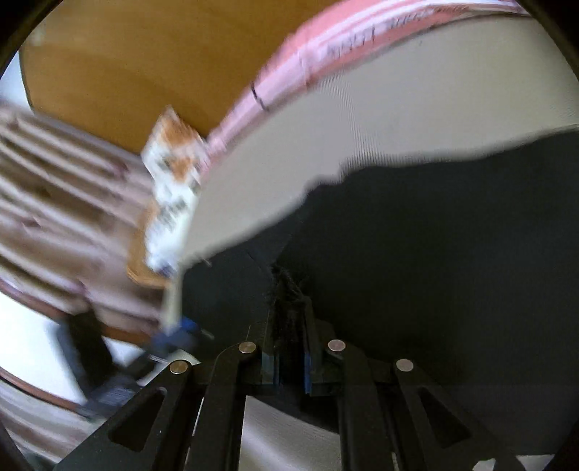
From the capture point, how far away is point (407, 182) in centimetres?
15.0

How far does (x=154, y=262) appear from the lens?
83.0cm

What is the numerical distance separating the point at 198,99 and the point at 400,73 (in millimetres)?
641

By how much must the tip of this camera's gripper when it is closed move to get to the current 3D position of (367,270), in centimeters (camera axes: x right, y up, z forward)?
(5.3, 1.9, 1.7)

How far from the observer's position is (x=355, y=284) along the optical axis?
149 mm

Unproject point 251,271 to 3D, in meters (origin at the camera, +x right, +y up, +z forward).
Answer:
(-0.040, -0.028, 0.241)

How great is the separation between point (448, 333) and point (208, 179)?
67.8 centimetres

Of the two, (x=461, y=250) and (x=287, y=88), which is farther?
(x=287, y=88)

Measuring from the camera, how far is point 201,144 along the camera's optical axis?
0.741 m

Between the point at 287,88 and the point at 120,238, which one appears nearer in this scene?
the point at 287,88

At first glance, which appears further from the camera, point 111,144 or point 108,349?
point 111,144

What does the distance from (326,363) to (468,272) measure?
0.331ft

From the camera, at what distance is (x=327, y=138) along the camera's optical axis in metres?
0.263

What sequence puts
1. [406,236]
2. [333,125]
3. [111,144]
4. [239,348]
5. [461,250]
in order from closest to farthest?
[239,348] < [461,250] < [406,236] < [333,125] < [111,144]

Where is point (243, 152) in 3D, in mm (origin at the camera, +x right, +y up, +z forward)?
(-99, 209, 466)

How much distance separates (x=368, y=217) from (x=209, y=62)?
0.638 metres

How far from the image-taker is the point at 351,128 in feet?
0.769

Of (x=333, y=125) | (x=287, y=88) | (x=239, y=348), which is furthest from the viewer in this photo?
(x=287, y=88)

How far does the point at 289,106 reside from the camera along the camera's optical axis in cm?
37.8

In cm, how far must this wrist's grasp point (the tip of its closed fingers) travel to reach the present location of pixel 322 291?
4.6

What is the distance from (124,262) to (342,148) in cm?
109.9

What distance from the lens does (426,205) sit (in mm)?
136

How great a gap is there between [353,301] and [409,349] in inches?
2.05

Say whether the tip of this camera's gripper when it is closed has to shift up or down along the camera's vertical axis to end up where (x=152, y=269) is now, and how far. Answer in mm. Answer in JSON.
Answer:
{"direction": "down", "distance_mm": 69}

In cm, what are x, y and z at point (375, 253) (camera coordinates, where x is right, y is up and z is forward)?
(6.1, -0.5, 14.7)

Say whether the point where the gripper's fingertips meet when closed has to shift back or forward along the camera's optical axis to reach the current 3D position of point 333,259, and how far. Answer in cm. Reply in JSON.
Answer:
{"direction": "forward", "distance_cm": 4.0}

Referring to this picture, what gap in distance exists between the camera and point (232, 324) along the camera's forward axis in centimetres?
23.6
